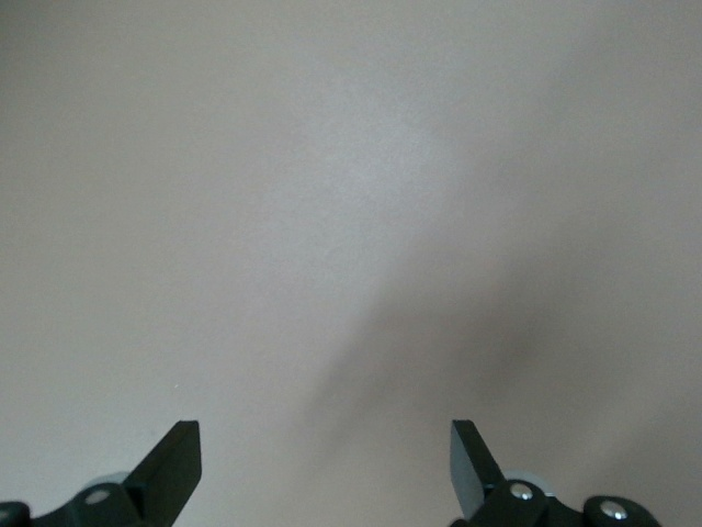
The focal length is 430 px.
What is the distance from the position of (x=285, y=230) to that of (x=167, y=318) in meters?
0.118

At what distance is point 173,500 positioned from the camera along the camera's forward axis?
12.8cm

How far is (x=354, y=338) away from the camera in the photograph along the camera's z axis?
1.031 ft

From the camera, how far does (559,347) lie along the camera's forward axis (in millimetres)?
297

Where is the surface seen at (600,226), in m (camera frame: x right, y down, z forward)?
(0.168, -0.028, 0.288)

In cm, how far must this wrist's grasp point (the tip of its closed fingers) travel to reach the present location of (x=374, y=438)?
17.0

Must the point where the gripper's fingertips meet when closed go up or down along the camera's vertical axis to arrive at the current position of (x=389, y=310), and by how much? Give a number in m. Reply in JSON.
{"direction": "up", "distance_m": 0.032}

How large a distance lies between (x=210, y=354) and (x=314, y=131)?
186mm

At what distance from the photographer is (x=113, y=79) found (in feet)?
1.045

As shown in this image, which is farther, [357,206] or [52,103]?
[52,103]

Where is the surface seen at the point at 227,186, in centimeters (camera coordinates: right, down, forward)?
(-9.4, -6.1, 31.6)

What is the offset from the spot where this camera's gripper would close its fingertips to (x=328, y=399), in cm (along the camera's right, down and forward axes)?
(-0.9, 3.6, 15.6)

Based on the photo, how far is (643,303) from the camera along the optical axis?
288 mm

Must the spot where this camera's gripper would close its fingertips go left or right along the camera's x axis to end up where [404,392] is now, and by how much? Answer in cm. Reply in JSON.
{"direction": "right", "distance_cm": 4.7}

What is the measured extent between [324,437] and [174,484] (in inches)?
8.16

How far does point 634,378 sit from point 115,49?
446 mm

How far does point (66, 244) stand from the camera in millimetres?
335

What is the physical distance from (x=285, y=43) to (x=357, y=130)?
0.081m

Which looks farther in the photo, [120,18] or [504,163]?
[120,18]

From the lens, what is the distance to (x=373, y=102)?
0.978ft

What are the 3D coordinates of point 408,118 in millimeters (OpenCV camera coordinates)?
(38, -105, 296)

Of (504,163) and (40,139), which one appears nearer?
(504,163)

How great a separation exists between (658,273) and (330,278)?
22.5cm

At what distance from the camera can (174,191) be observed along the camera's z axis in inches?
12.64

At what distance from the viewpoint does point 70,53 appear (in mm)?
321
